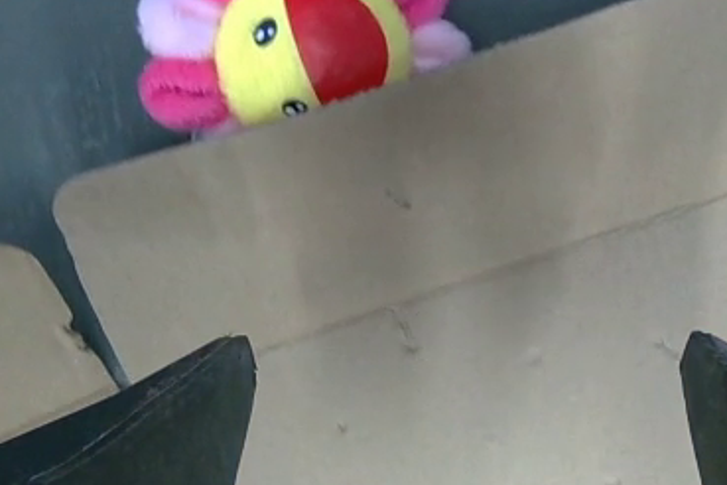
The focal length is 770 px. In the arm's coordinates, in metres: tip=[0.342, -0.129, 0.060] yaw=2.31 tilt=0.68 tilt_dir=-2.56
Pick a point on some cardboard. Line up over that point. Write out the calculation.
Cardboard: pixel (469, 263)
Spot straight below the gripper: (444, 299)
Error right in the picture ≈ 0.006 m
Error up in the picture ≈ 0.009 m
Picture right, in the arm's axes = (cos(yaw), sin(yaw)) = (cos(2.31), sin(2.31)) = (-0.674, 0.739)
Picture up, in the arm's axes = (-sin(yaw), cos(yaw)) = (-0.739, -0.674)
Move = error right * picture right + error up * picture up = 0.006 * (-0.674, 0.739) + 0.009 * (-0.739, -0.674) = (-0.011, -0.002) m
Target = tip + move = (0.342, -0.129) + (-0.011, -0.002) = (0.331, -0.131) m
Distance to move = sqrt((-0.011)^2 + (-0.002)^2) = 0.011 m
Lined up before the move (within 0.02 m)? 0.011 < 0.02, so yes
